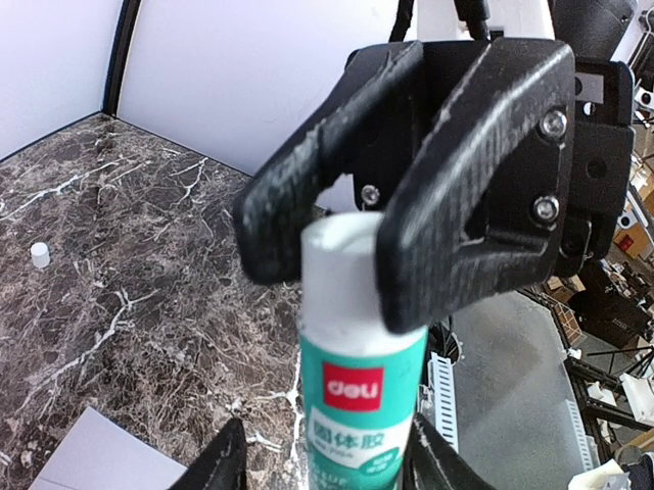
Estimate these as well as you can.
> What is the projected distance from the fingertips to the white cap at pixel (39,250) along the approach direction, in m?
Around 0.238 m
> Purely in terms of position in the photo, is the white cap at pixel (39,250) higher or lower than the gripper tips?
Higher
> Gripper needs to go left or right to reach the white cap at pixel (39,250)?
Left
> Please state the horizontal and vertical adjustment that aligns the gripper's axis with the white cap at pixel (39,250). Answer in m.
Left 0.342 m, down 0.052 m
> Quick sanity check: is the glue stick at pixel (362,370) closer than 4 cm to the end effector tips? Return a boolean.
False
